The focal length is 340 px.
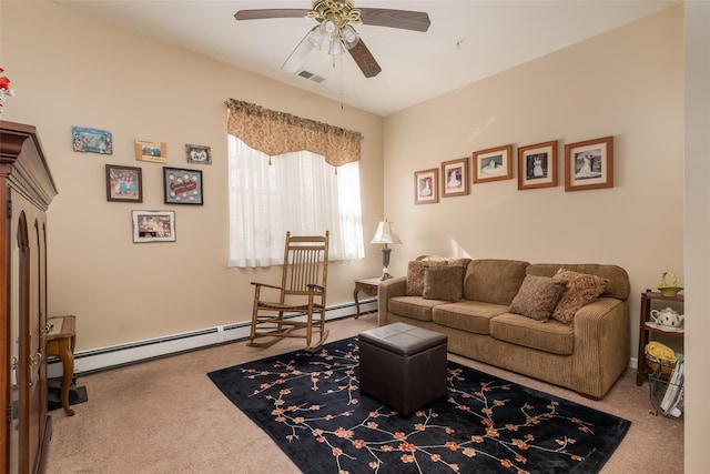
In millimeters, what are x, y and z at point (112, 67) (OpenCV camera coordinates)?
(-2043, -1431, 2859)

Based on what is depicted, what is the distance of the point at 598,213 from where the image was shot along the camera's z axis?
2.98 metres

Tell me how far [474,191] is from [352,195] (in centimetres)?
159

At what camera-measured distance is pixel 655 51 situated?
8.74 feet

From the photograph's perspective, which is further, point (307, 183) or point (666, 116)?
point (307, 183)

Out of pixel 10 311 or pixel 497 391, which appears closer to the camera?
pixel 10 311

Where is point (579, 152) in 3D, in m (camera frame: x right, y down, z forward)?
(2.03, -0.76, 3.06)

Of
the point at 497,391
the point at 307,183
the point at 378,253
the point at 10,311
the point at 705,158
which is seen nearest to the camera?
the point at 10,311

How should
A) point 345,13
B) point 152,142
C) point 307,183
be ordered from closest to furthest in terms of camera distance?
1. point 345,13
2. point 152,142
3. point 307,183

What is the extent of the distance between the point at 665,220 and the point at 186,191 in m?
4.08

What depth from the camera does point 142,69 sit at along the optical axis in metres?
3.00

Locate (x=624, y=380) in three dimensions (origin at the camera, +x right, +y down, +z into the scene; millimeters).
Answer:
(2009, 1069, 2533)

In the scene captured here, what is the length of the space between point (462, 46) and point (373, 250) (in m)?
2.74

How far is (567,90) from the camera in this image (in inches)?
124

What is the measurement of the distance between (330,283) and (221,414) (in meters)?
2.37

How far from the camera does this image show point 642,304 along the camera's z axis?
8.03 ft

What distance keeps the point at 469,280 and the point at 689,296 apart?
2.38m

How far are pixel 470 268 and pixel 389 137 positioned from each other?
7.63 feet

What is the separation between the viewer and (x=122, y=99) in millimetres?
2904

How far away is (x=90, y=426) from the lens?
200cm

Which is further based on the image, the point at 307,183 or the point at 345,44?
the point at 307,183

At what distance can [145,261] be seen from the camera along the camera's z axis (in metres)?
3.03

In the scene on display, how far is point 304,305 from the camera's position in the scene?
3227 millimetres
